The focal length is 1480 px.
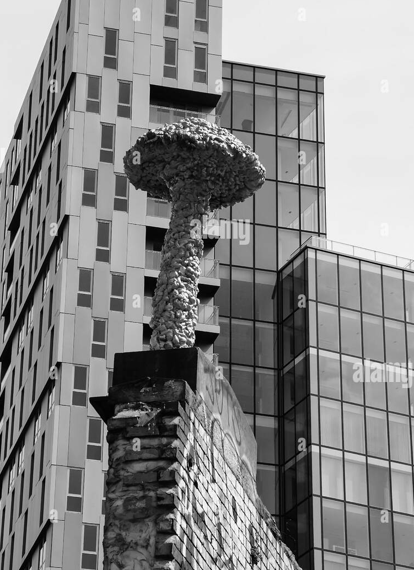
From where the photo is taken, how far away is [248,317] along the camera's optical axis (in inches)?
2453

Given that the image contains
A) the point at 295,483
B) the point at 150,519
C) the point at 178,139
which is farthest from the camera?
the point at 295,483

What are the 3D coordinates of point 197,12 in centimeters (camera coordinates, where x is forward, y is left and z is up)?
(6049, 38, 1115)

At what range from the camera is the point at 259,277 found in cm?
6299

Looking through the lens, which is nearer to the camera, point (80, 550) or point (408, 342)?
point (80, 550)

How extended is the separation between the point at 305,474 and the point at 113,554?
4207cm

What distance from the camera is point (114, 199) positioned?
5557 cm

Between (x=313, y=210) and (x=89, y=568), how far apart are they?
22799mm

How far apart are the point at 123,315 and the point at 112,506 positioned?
38.2 m

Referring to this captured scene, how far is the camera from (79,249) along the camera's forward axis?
54247mm

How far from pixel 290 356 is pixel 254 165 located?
42.1 metres

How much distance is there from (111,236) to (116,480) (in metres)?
40.0

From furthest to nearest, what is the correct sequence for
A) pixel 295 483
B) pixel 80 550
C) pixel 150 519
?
pixel 295 483 → pixel 80 550 → pixel 150 519

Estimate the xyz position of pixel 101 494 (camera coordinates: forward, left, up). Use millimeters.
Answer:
(49586, 3530, -6977)

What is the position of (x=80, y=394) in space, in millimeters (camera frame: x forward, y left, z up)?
(51344, 4365, -3802)

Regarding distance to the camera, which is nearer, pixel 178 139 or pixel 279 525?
pixel 178 139

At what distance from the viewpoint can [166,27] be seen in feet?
196

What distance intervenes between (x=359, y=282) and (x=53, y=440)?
16456 millimetres

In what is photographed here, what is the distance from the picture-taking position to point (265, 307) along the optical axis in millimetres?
62543

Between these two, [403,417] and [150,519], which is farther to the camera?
[403,417]

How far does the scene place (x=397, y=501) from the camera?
56957 millimetres

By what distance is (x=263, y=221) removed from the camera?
64.2 meters

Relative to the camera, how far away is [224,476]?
680 inches
